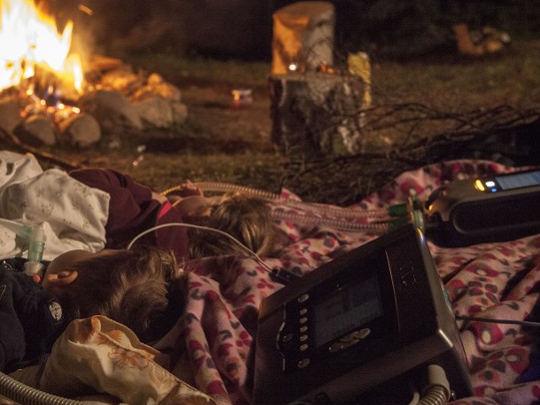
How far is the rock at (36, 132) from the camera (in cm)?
466.0
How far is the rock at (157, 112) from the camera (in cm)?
509.0
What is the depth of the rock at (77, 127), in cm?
466.0
